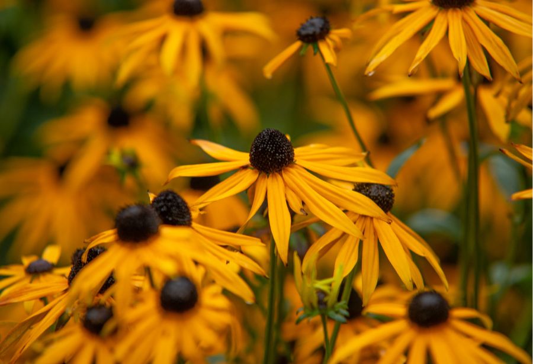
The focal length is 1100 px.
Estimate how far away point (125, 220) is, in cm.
34.2
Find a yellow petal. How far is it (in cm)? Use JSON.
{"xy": [278, 214], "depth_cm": 35.4}
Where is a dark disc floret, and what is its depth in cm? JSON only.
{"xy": [271, 151], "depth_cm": 36.8}
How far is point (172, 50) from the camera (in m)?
0.50
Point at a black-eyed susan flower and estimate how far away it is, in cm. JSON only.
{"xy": [289, 182], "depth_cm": 36.8}
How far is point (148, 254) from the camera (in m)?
0.34
